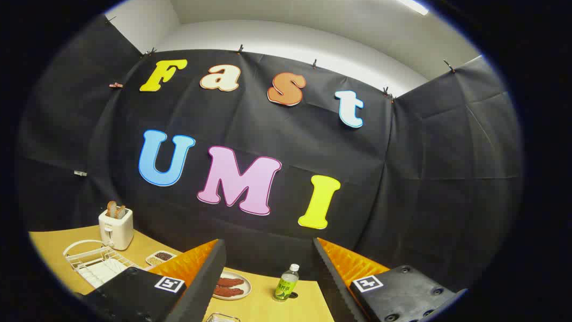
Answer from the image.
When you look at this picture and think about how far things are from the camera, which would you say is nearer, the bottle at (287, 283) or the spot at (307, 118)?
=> the bottle at (287, 283)
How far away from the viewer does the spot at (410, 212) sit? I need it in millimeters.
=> about 672mm
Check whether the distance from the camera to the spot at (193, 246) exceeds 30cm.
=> yes
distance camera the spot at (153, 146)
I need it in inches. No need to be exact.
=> about 28in
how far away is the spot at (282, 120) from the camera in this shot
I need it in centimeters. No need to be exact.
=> about 85cm
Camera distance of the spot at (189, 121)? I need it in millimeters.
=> about 771mm
